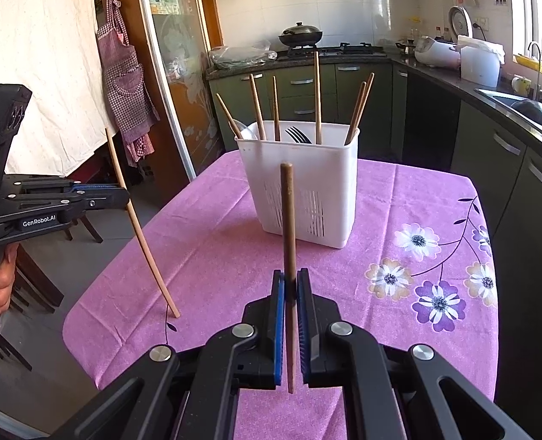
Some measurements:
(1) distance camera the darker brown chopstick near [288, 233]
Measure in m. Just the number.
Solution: 0.12
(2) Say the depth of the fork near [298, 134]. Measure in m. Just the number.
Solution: 0.32
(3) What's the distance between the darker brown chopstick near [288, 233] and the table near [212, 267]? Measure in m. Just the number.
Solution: 0.27
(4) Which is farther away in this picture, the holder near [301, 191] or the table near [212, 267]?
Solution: table
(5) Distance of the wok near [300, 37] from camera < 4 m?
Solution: yes
